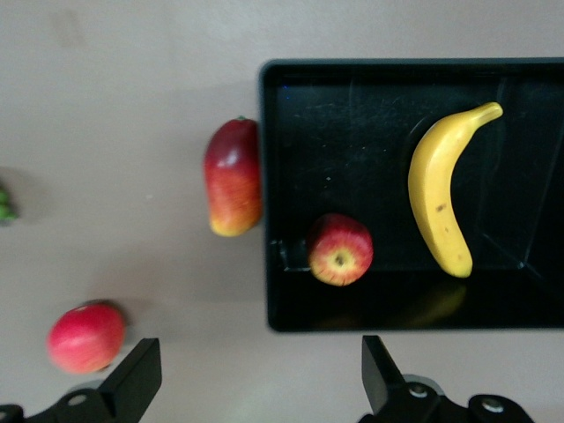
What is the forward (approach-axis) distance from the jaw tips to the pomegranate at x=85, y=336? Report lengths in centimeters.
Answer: Around 20.6 cm to go.
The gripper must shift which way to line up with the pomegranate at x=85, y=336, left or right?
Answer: Left for the pomegranate at x=85, y=336.
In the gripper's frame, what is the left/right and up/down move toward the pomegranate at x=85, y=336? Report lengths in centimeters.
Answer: Move 21.3 cm left and 9.1 cm down.
